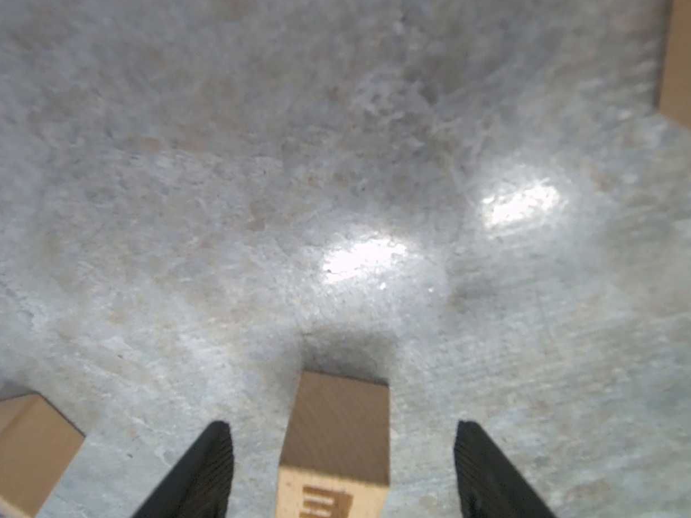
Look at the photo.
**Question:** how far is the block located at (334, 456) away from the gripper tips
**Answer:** 0.010 meters from the fingertips.

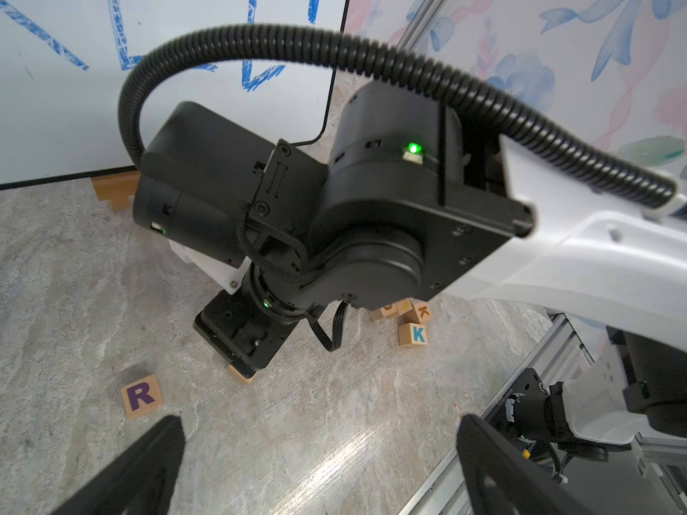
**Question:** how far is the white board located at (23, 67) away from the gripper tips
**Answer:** 0.333 meters from the fingertips.

